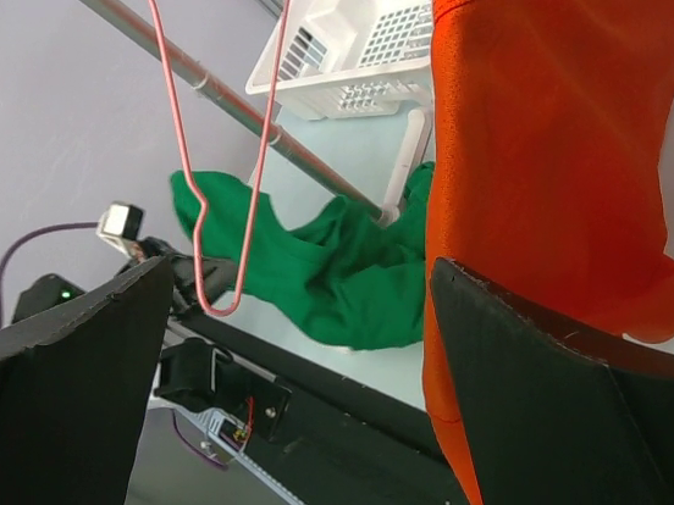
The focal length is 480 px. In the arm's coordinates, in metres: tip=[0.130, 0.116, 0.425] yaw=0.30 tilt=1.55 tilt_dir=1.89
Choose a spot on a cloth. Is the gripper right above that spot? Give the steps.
Cloth: pixel (343, 276)
Where the gripper would land: (640, 458)
Gap right in the picture ≈ -0.201 m
Gap up in the picture ≈ 0.200 m
Picture right, in the arm's axes = (cos(yaw), sin(yaw)) = (cos(0.30), sin(0.30)) = (0.955, 0.296)
Picture up, in the arm's axes = (-sin(yaw), cos(yaw)) = (-0.296, 0.955)
Move = gap right * picture right + gap up * picture up = -0.201 * (0.955, 0.296) + 0.200 * (-0.296, 0.955) = (-0.251, 0.132) m
Goal = tip + move = (0.130, 0.116) + (-0.251, 0.132) = (-0.121, 0.248) m
Distance to move = sqrt((-0.251)^2 + 0.132^2) = 0.284 m
Lined up (within 0.02 m)? 0.284 >= 0.02, so no
